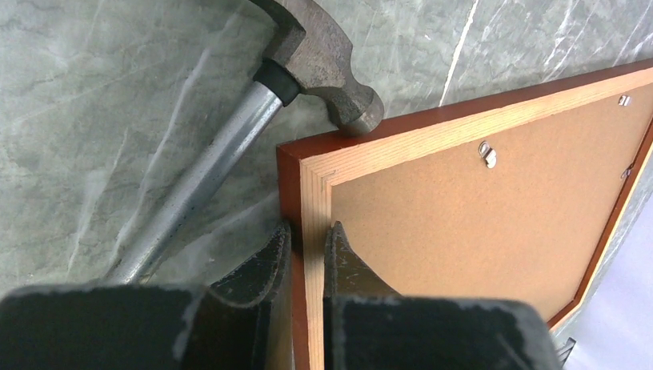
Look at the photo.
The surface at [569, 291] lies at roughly 44.7 cm from the camera.
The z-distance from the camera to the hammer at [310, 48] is 11.2 cm.
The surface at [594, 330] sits 65.0 cm from the camera.
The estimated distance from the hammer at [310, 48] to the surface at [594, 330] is 81.5 cm.
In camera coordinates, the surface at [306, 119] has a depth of 13.8 cm.
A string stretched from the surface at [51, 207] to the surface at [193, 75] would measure 5.7 cm.
